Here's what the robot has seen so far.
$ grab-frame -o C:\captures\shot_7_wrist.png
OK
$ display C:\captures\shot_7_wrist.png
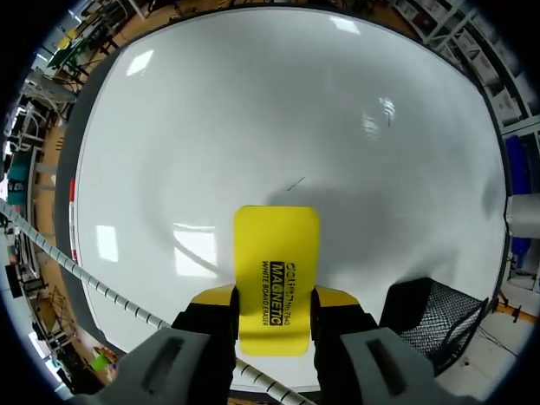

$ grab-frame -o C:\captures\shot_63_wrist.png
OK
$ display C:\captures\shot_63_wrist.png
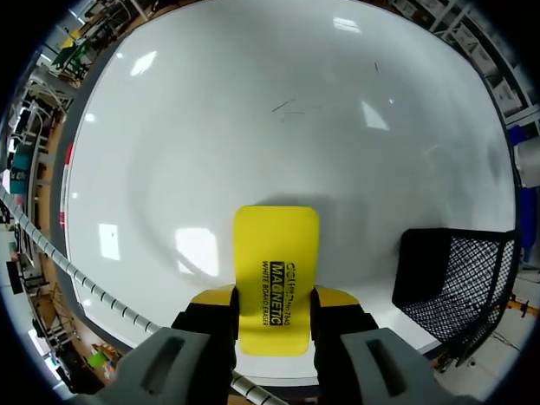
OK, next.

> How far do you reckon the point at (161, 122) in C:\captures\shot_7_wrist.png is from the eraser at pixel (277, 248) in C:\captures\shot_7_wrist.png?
18.4 centimeters
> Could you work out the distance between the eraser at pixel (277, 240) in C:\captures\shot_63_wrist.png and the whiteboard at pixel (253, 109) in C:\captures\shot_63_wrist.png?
10.8 centimeters
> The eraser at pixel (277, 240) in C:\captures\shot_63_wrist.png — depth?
9.4 centimeters
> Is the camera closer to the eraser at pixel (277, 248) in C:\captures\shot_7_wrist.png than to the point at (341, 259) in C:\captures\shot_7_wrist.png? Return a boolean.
true
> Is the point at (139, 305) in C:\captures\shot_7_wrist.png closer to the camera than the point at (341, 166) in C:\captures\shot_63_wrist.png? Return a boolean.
false
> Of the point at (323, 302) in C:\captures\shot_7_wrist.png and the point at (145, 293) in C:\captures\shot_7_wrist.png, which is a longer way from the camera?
the point at (145, 293) in C:\captures\shot_7_wrist.png
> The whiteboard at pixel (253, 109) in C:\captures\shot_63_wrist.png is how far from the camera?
13.8 centimeters
